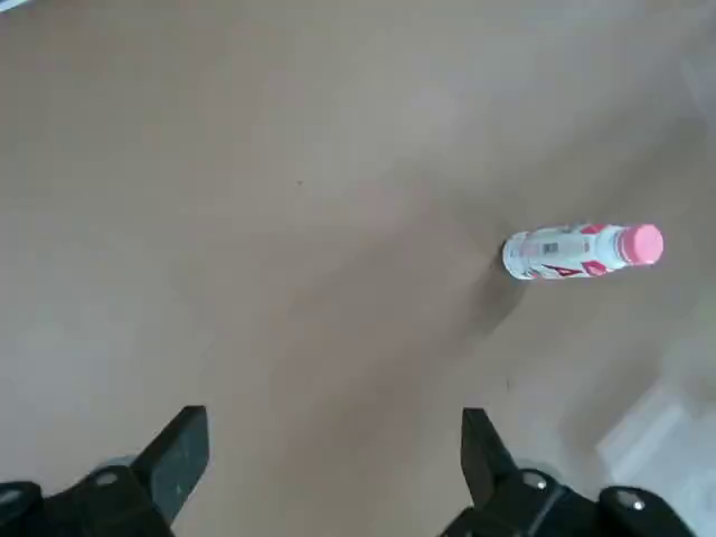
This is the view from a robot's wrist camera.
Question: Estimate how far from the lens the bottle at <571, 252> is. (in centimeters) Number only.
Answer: 49.2

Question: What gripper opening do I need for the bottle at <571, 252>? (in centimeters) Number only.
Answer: 6.0

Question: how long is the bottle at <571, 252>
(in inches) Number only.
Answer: 7.8

